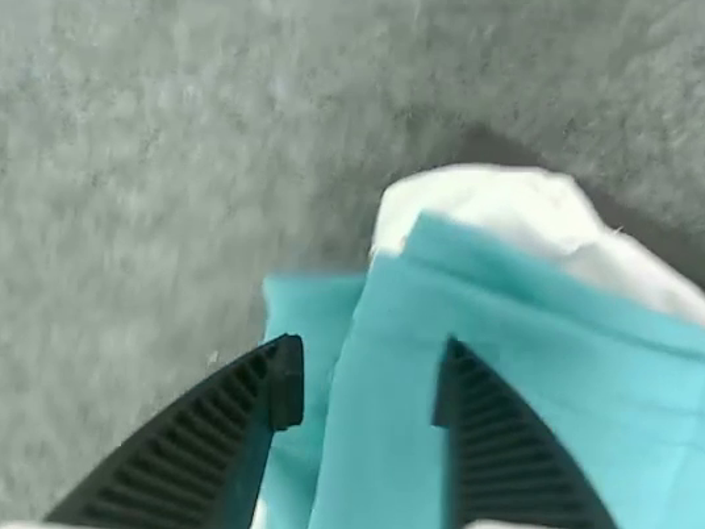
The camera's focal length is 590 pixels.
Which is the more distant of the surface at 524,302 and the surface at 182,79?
surface at 182,79
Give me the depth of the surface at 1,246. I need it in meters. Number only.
0.173
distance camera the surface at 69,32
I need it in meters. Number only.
0.163
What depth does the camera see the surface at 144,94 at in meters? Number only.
0.168
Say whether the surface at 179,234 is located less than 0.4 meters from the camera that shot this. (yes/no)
Yes
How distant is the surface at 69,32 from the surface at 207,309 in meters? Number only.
0.087
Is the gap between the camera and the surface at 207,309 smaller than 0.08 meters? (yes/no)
No
